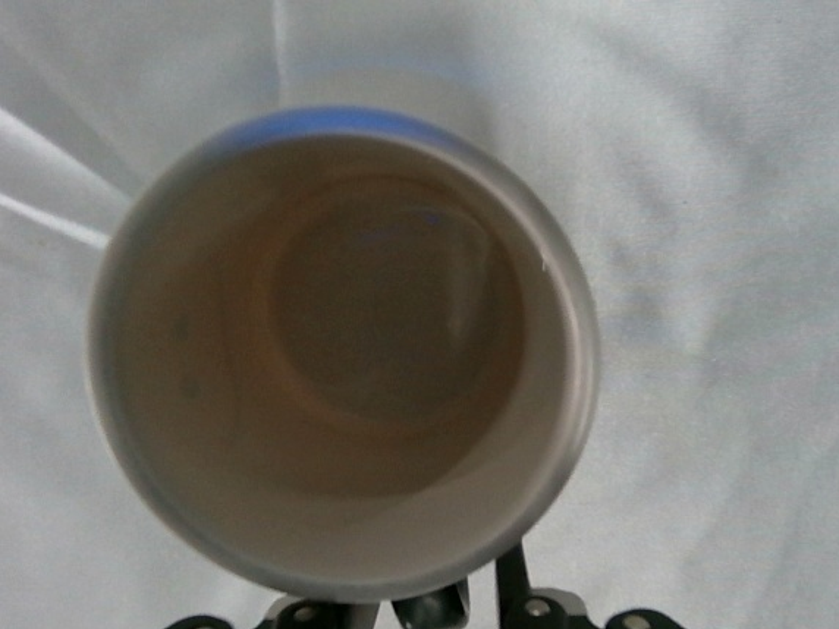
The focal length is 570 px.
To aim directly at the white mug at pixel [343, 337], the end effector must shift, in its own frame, up.
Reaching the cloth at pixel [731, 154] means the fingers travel 0.090 meters right, 0.119 meters up and 0.022 meters forward.
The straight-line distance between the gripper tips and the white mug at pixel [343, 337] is 0.072 meters.
